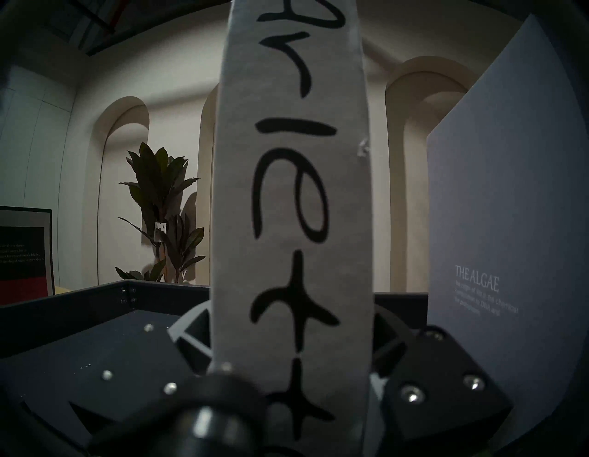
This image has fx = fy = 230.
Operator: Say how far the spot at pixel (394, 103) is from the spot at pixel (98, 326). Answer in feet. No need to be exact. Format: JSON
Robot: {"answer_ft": 6}
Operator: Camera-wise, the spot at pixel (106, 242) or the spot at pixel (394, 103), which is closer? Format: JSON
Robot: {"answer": "spot at pixel (394, 103)"}
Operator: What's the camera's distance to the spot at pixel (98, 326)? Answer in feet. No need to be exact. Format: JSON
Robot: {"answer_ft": 1}
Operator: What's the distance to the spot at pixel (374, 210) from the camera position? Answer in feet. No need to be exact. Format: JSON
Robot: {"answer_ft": 4}
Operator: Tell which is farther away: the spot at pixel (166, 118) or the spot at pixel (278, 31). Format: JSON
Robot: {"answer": "spot at pixel (166, 118)"}
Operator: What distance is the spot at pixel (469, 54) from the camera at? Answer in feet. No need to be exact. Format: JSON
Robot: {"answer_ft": 4}
